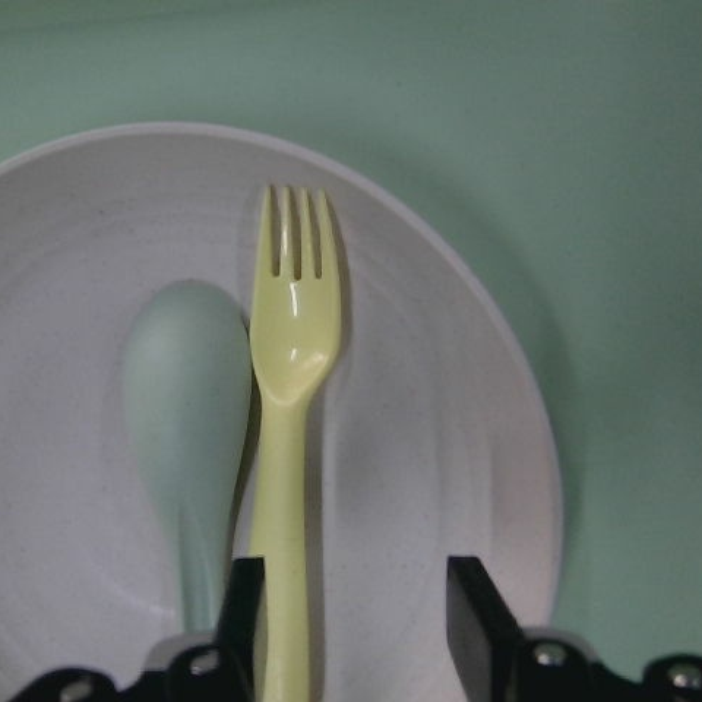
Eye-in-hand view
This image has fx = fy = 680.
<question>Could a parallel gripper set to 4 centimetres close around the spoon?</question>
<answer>yes</answer>
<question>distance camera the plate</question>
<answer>Somewhere near 20.0 centimetres.</answer>
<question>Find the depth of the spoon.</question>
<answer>18.7 centimetres.</answer>
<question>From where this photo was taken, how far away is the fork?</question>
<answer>The camera is 18.2 centimetres from the fork.</answer>
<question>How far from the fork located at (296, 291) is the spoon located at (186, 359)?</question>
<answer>Straight line: 3.6 centimetres.</answer>
